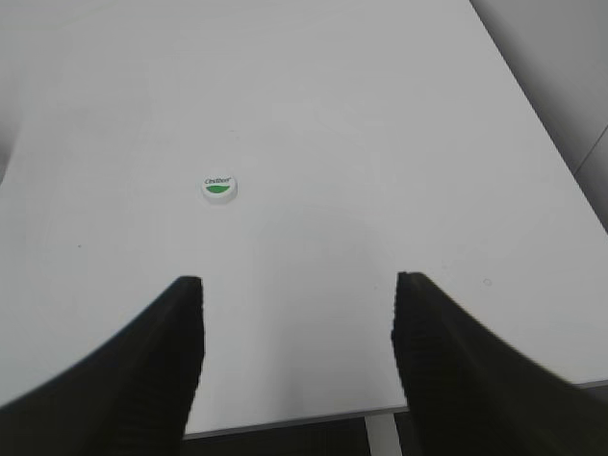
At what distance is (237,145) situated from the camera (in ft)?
1.542

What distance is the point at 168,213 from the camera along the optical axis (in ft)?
1.390

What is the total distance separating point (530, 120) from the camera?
19.25 inches

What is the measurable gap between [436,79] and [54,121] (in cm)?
41.1

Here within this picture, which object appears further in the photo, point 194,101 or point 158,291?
point 194,101

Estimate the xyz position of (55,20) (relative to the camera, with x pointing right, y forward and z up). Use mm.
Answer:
(-311, 587, 259)

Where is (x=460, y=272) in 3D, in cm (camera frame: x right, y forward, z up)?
(12.9, 39.1, -3.7)

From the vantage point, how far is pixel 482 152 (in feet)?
1.523

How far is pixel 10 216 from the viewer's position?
421mm

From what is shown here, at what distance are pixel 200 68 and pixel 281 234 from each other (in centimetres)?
24.5

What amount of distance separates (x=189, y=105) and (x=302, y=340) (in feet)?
0.937

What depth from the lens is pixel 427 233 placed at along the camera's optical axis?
0.412 meters

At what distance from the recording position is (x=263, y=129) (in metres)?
0.483

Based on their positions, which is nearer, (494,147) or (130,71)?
(494,147)

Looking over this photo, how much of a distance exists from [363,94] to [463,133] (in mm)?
114

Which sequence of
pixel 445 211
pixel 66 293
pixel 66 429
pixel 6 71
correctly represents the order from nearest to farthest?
pixel 66 429, pixel 66 293, pixel 445 211, pixel 6 71

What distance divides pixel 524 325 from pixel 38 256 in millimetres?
395

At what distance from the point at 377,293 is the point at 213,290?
0.433 feet

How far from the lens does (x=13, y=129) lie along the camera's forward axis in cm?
48.1

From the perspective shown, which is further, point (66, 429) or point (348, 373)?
point (348, 373)

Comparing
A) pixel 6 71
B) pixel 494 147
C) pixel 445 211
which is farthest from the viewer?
pixel 6 71

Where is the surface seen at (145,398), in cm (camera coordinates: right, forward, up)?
(-2.6, 8.1, -2.9)

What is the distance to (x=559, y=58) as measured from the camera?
0.521 metres
